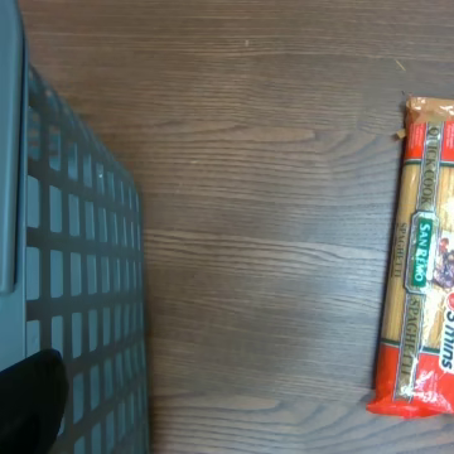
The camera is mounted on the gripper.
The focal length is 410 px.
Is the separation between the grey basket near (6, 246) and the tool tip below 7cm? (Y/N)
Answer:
N
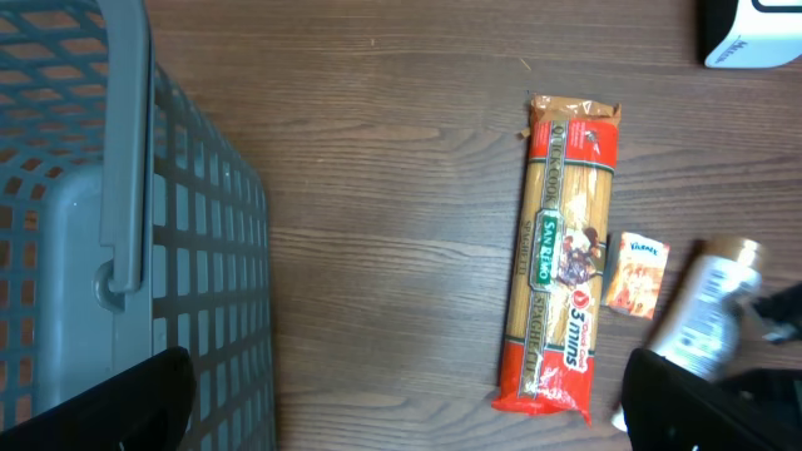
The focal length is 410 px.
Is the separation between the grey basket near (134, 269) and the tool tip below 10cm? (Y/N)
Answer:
N
